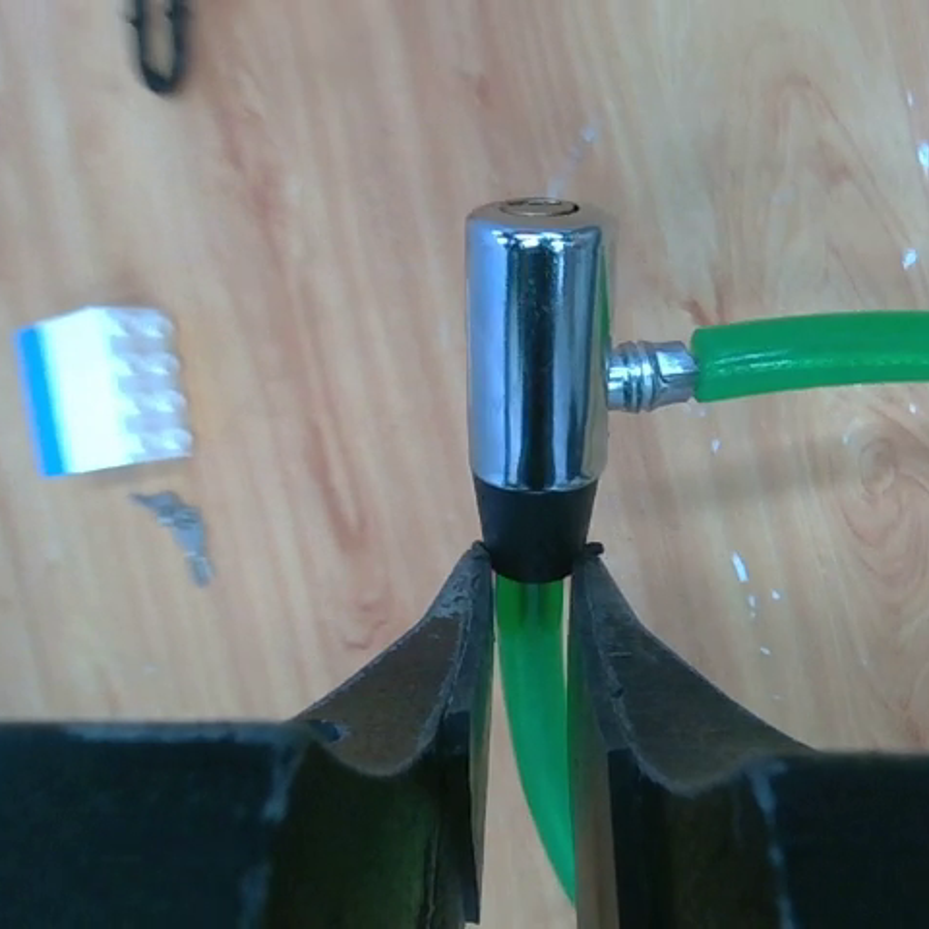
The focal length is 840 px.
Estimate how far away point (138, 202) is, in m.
0.358
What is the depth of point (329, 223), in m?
0.312
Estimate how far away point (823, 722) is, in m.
0.251
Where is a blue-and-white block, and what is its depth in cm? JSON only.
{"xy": [97, 353], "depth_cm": 33.5}
